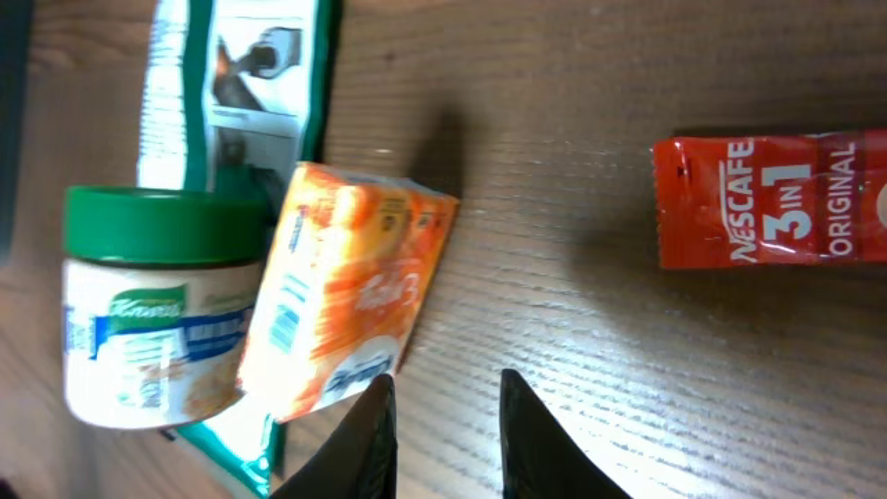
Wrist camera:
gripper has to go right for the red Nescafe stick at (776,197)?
yes
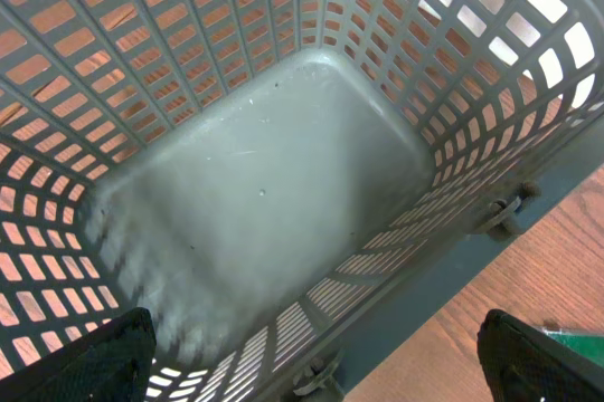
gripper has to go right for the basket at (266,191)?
no
